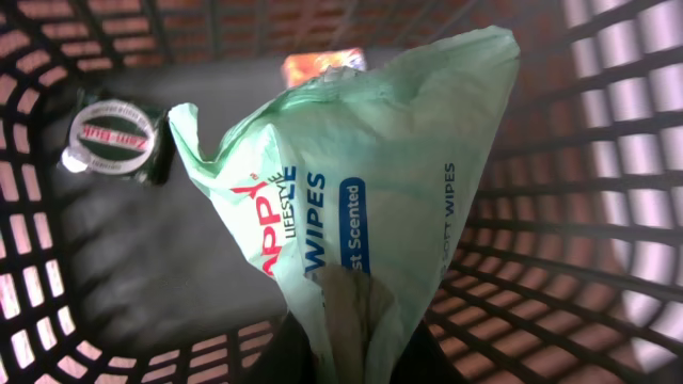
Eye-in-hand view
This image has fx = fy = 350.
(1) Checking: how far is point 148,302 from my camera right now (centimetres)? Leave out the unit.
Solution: 28.9
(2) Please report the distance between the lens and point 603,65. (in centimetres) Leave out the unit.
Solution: 22.3
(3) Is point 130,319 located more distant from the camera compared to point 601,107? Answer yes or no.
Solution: yes
